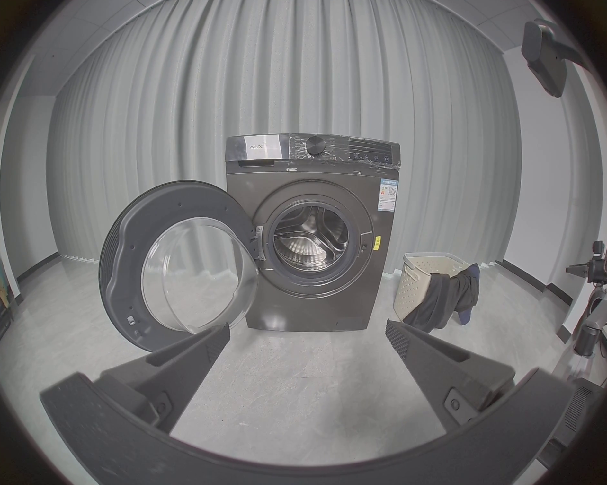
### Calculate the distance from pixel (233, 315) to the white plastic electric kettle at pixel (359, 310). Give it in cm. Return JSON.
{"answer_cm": null}

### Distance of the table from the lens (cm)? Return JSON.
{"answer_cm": null}

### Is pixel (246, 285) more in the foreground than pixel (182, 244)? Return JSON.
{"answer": true}

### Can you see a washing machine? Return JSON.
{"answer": true}

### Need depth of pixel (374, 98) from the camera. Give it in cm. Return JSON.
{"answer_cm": 82.3}

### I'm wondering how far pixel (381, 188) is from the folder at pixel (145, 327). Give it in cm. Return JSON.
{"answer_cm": null}

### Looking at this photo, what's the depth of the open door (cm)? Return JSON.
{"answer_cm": 119.5}

